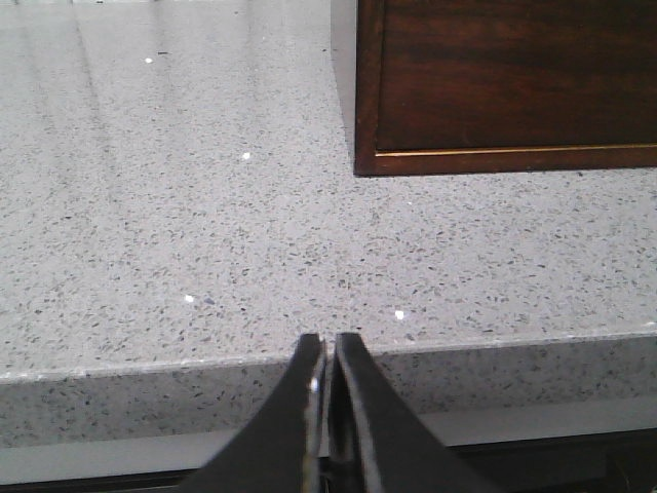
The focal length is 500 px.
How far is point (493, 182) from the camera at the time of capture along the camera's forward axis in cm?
28.5

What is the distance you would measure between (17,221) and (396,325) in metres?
0.201

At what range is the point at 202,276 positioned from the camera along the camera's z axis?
0.732 feet

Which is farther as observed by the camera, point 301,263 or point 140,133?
point 140,133

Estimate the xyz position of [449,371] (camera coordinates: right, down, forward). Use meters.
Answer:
(0.046, 0.056, 0.195)

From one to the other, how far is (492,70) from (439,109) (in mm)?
31

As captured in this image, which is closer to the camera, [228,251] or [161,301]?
[161,301]

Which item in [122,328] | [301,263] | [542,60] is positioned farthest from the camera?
[542,60]

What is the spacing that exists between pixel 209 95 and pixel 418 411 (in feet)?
1.006

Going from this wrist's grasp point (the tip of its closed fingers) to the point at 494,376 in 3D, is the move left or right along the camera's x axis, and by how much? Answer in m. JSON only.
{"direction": "right", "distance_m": 0.064}

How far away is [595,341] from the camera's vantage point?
0.628 ft

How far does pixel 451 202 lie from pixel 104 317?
0.574ft

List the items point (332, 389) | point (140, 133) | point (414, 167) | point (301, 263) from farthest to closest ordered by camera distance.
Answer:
1. point (140, 133)
2. point (414, 167)
3. point (301, 263)
4. point (332, 389)

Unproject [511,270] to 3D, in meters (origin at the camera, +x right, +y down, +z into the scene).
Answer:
(0.080, 0.020, 0.223)

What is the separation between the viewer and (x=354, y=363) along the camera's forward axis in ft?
0.318

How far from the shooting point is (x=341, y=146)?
12.90 inches

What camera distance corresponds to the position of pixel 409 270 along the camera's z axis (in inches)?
8.86

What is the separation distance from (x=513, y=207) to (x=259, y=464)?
0.228m

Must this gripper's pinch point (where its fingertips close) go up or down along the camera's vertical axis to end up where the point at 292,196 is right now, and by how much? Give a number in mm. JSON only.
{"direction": "up", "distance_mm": 49}

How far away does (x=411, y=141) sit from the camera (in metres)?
0.281

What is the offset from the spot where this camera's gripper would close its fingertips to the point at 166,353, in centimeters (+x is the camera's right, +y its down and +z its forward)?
(-6.0, 1.4, 7.2)

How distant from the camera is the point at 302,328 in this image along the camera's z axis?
19.7cm

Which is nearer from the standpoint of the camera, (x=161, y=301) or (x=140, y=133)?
(x=161, y=301)

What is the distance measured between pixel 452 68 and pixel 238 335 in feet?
0.547

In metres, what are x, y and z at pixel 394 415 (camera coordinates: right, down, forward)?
(0.010, 0.030, 0.079)

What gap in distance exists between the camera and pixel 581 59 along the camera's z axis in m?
0.253

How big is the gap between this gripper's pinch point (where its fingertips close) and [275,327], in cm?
8.4
